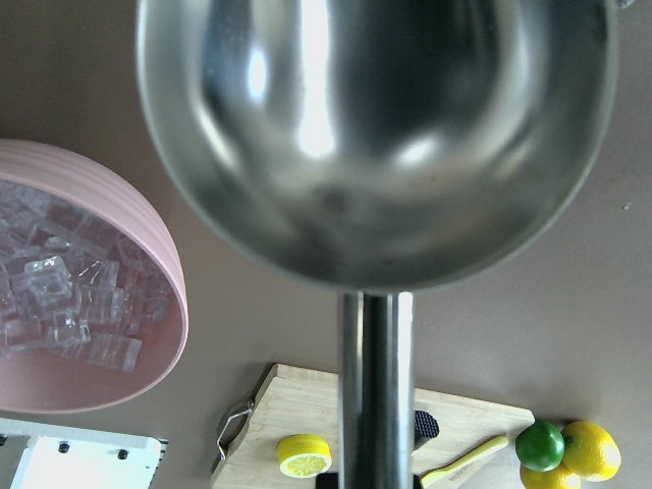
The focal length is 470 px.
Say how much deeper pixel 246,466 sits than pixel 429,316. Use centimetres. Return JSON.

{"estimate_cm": 10.6}

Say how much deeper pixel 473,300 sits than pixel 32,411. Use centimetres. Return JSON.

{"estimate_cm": 11.3}

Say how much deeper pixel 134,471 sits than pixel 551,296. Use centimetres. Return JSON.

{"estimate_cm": 9.2}

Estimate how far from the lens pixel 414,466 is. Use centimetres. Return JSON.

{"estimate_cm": 59.5}

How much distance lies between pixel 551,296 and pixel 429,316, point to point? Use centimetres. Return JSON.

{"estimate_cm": 11.8}

